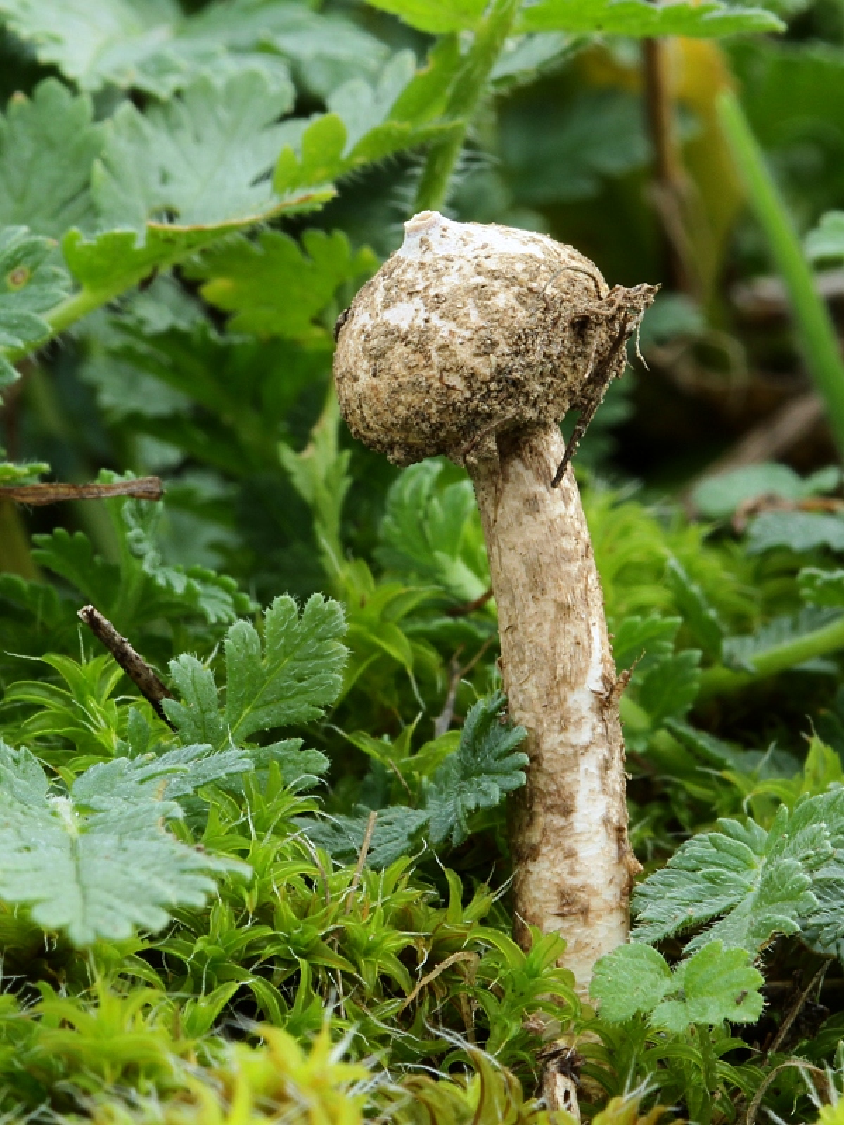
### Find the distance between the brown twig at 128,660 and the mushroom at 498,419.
approximately 0.022 metres

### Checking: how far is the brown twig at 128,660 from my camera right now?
approximately 0.084 metres

